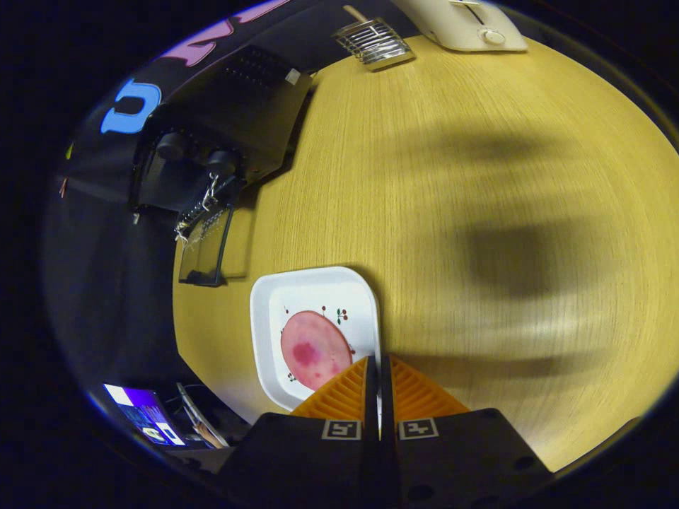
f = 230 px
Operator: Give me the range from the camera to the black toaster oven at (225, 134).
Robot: Approx. 191 millimeters
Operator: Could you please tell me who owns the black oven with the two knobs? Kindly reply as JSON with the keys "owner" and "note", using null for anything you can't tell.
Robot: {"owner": null, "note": "The photo doesn't show who owns the oven, so I can't tell."}
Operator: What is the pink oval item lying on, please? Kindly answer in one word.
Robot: Plate
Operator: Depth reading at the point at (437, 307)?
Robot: Approx. 141 millimeters
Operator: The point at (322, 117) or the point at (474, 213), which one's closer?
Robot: The point at (474, 213)
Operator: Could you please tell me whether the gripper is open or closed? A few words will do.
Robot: It is closed
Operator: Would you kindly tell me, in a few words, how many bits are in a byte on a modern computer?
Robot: Eight bits
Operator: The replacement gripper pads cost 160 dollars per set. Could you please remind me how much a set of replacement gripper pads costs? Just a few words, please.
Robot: 160 dollars per set
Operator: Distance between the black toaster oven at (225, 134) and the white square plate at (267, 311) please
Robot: Approx. 221 millimeters
